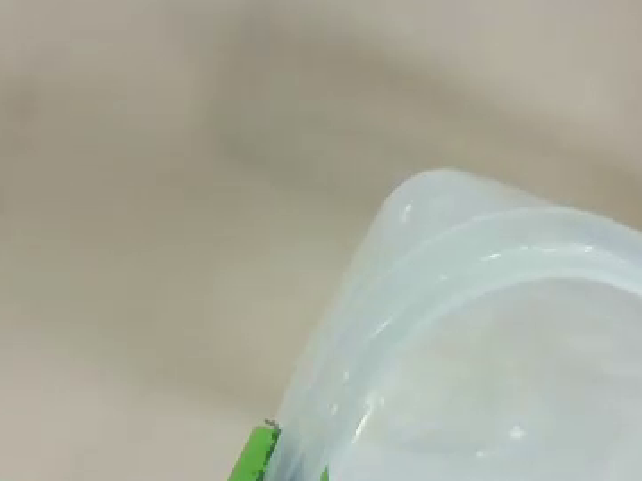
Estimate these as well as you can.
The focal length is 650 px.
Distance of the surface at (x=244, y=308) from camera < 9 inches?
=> no
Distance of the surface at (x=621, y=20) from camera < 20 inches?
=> yes
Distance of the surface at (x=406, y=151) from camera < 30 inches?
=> yes
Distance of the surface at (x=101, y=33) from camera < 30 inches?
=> yes
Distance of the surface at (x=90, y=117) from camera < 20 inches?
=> yes
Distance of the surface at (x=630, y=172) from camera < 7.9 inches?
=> no
